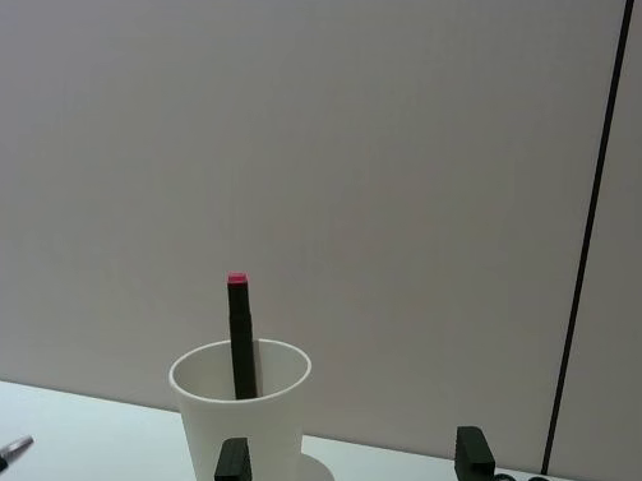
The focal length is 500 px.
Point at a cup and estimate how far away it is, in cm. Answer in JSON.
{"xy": [201, 377], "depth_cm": 34.4}
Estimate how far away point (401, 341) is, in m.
0.39
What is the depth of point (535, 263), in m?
0.34
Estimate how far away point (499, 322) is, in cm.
36.6
